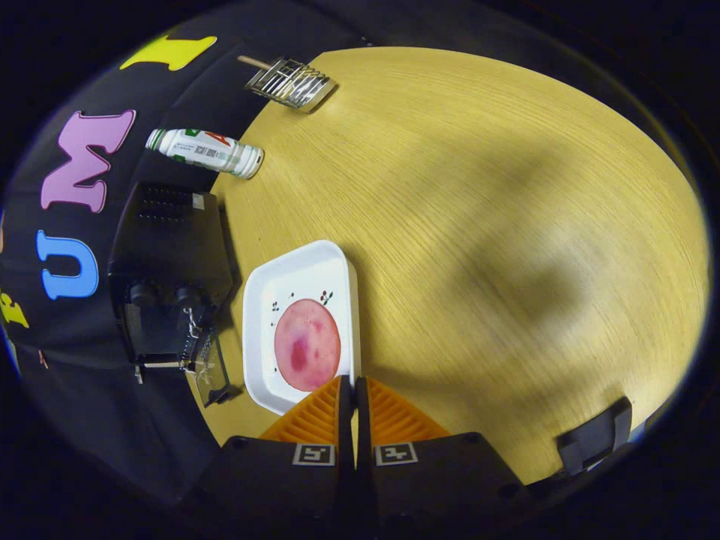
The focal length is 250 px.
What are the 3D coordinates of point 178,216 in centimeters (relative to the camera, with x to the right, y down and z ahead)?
(-28.1, -10.0, 29.9)

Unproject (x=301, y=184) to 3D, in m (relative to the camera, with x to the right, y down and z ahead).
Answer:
(-0.065, -0.111, 0.255)

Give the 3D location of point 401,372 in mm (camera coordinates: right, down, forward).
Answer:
(29, 81, 154)

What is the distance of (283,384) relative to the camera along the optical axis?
201 millimetres

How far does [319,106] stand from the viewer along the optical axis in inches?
10.42

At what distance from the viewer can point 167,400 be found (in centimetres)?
66.1

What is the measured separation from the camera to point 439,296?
5.72 inches

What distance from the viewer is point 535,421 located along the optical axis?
8.8 cm

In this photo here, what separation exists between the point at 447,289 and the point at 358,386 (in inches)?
3.31

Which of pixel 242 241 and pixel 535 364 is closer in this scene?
pixel 535 364

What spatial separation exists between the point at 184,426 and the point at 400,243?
46.96 inches

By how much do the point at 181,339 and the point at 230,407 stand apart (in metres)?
0.178

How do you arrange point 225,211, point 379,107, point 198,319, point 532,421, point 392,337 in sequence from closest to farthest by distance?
point 532,421
point 392,337
point 379,107
point 198,319
point 225,211

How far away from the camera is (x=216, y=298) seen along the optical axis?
0.319 meters

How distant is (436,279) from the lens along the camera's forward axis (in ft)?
0.486

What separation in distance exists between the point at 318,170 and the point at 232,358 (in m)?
0.339

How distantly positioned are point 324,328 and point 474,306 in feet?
0.355

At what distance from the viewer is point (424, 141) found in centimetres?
16.2

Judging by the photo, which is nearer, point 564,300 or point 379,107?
point 564,300

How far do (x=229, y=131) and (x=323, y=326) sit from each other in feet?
2.228

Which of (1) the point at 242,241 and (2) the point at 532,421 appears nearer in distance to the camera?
(2) the point at 532,421

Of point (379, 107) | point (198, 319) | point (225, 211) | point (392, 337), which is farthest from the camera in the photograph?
point (225, 211)

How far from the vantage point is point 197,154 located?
26.3 cm
